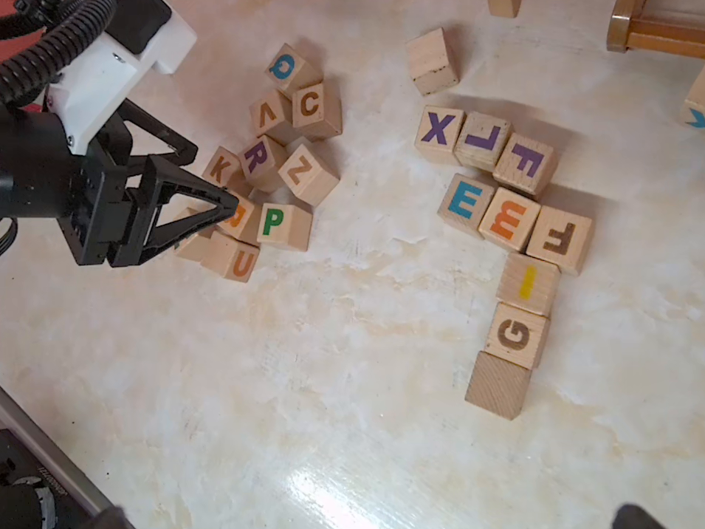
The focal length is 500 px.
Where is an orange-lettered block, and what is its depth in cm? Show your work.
Location: (511, 212)
Edge pixels: (498, 244), (521, 195)
Size in pixels = sqrt((521 - 498)^2 + (244 - 195)^2) = 54 px
True size: about 3.2 cm
Distance from the camera = focal length * true size / size in pixels = 500 * 3.2 / 54 = 29.6 cm
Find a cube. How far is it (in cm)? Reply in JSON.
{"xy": [428, 52], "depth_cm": 35.7}
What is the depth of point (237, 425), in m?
0.397
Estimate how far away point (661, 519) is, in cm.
27.2
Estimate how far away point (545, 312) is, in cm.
29.0
